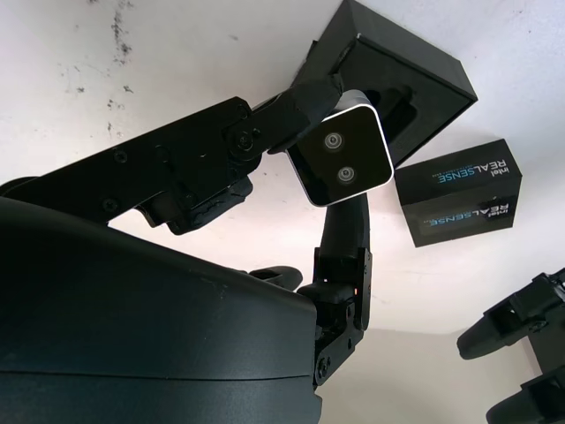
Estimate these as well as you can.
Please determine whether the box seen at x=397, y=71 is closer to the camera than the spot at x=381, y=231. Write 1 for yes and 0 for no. 1
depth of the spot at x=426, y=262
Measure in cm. Approximately 50.0 cm.
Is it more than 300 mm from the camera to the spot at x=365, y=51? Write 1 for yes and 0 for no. 0
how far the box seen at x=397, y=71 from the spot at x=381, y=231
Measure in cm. Estimated: 25.8 cm.
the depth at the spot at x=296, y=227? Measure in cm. 39.1 cm from the camera.
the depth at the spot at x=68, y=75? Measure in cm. Looks like 21.3 cm.
